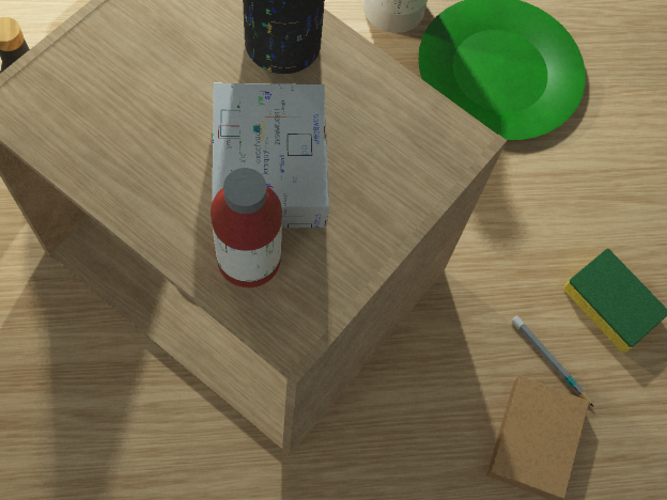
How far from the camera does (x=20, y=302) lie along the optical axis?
1.075 metres

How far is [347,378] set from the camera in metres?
1.011

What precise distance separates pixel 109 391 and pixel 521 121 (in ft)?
2.048

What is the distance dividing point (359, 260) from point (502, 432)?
36.4 cm

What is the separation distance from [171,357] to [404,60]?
510 millimetres

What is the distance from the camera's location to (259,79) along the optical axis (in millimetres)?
831

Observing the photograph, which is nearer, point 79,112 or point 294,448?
point 79,112

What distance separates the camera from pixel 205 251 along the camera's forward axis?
2.504ft

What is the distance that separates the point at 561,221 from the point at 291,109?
51.7cm

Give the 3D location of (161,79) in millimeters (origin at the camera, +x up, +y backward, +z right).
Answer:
(153, -825, -154)

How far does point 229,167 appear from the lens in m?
0.747

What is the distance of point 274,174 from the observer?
0.747m

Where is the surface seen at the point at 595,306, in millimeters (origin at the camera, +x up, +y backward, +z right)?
(-68, -1085, 317)

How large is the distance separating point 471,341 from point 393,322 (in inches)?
4.79

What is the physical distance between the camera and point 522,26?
4.154 ft

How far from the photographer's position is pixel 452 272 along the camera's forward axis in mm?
1124

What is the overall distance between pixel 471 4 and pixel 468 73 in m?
0.108

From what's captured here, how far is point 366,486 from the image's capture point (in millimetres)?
1017

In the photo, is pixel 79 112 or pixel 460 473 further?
pixel 460 473

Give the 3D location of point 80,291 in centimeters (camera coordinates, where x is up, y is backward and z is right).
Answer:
(-4.8, -108.5, -29.6)
